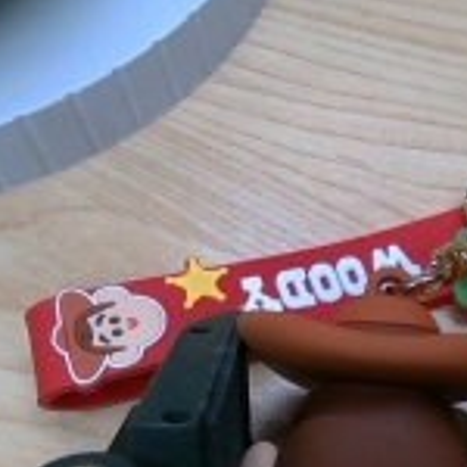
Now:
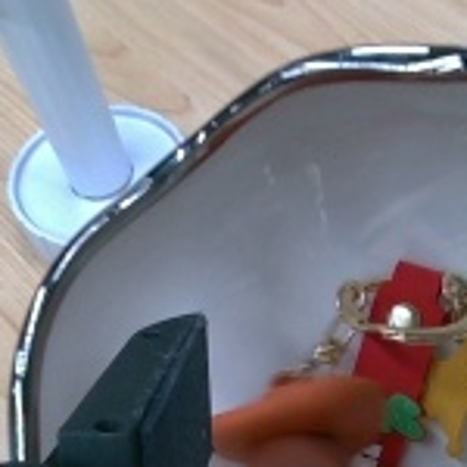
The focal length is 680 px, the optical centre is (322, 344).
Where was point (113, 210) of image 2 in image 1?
out of view
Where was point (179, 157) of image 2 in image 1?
out of view
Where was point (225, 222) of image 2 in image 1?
out of view
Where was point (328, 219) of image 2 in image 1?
out of view
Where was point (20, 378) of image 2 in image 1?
moved
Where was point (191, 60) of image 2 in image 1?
out of view
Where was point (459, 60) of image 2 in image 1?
out of view
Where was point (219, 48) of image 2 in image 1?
out of view
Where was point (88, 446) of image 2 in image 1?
on the gripper
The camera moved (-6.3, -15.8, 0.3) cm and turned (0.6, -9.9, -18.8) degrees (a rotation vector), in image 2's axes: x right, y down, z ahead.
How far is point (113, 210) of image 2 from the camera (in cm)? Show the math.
Same point in image 1: out of view, so can't triangulate
Estimated depth ≈ 11.2 cm
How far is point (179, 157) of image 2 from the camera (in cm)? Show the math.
Same point in image 1: out of view, so can't triangulate
Estimated depth ≈ 11.5 cm
